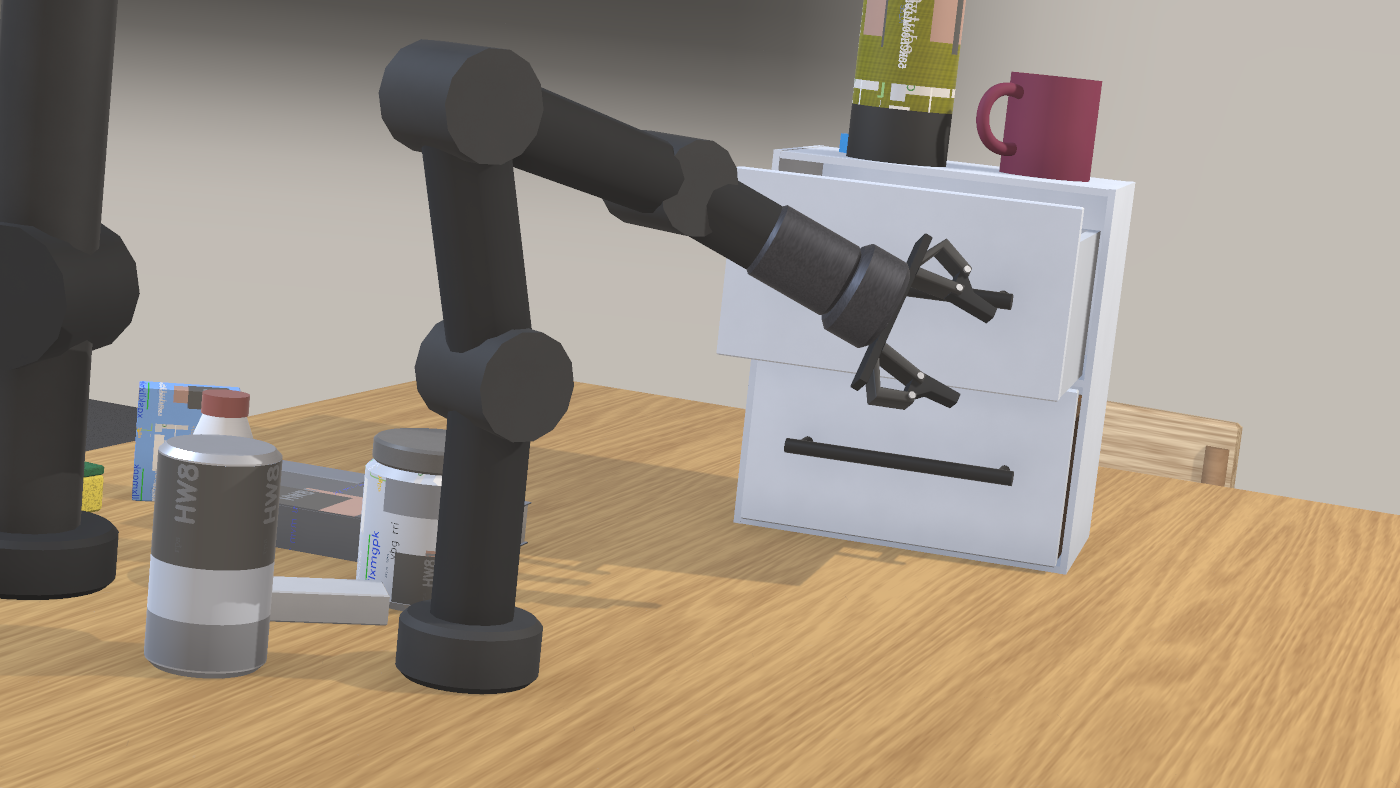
**How far off is the mug at 1044,125 from whoever took this picture?**
The mug at 1044,125 sits about 1.79 m away.

**Give me the range from the camera to the block at 329,601.**
I'd say 1.42 m.

**Tell me by how much the surface at 865,177 is farther from the camera than the surface at 23,60.**
Roughly 0.56 m.

**distance the surface at 23,60 and the surface at 1067,717**
Around 0.71 m.

**Can you tell how far the surface at 93,422 is from the camera?**
Estimated at 6.56 m.

**How much distance separates the camera from the can at 212,555?**
1.27 m.

**What distance separates the surface at 897,360 from the camera?**
Close to 1.52 m.

